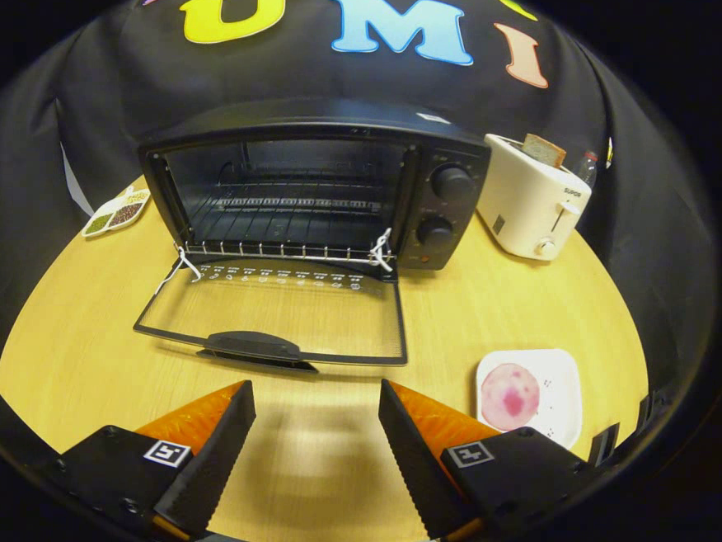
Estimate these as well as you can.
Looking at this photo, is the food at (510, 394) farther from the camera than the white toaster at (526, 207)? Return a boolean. False
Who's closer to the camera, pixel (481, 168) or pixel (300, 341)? Pixel (481, 168).
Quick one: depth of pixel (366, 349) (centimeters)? 24.3 cm.
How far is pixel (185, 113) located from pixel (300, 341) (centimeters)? 67.4 cm.
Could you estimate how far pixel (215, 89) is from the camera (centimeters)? 40.5 cm.
